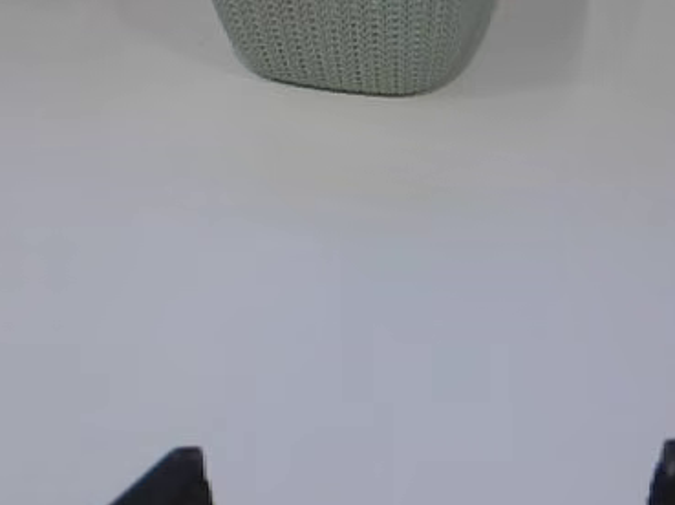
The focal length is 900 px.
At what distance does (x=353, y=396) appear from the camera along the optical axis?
385mm

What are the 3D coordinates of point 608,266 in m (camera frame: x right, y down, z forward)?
(0.129, 0.006, 0.419)

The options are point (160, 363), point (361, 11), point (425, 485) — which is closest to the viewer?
point (425, 485)

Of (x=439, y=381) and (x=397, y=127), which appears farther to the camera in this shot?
(x=397, y=127)

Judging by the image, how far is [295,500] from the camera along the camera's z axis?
1.172 feet

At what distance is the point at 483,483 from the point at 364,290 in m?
0.110

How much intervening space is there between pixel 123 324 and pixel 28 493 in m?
0.083

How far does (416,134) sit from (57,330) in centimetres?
20.5

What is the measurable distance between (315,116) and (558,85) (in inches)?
5.46

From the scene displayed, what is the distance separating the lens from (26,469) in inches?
14.80

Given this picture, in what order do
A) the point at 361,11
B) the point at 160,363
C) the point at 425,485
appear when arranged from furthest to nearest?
1. the point at 361,11
2. the point at 160,363
3. the point at 425,485

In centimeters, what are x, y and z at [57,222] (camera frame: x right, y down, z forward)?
(-13.6, -1.4, 46.0)

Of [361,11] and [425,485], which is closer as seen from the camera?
[425,485]

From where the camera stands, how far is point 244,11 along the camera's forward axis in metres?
0.480

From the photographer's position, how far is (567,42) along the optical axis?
0.526 meters

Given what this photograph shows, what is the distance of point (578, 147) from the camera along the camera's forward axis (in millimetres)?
471

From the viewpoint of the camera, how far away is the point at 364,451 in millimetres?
368

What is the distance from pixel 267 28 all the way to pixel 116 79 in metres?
0.100

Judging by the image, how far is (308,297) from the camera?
1.378 ft

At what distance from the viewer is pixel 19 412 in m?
0.393

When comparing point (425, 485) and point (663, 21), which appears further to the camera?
point (663, 21)

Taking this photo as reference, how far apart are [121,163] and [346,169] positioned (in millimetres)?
116

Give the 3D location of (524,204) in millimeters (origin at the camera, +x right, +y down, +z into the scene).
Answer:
(94, -25, 447)
